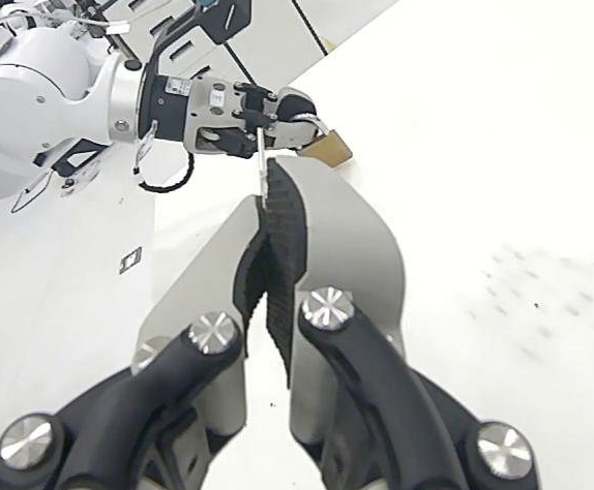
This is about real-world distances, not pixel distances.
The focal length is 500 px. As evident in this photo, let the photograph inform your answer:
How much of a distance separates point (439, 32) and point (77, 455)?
59.5 centimetres

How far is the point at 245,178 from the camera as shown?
0.594 m

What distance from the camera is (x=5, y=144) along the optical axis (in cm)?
39.2

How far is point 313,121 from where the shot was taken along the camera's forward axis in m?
0.460

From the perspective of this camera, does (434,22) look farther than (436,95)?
Yes

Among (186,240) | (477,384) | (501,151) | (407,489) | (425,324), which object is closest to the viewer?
(407,489)

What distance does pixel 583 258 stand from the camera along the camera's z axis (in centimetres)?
27.3

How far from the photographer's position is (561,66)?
392 mm

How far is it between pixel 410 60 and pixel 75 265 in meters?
2.790

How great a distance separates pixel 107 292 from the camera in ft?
8.064

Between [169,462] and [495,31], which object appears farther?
[495,31]

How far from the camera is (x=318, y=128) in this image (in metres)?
0.464

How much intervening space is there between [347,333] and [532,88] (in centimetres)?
38.2

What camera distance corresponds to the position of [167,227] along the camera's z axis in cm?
62.9

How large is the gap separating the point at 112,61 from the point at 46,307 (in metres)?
2.725

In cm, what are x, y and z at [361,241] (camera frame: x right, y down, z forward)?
(1.4, -0.1, 10.5)

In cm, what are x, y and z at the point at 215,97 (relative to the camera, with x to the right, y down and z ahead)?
(-6.8, -13.2, 42.9)
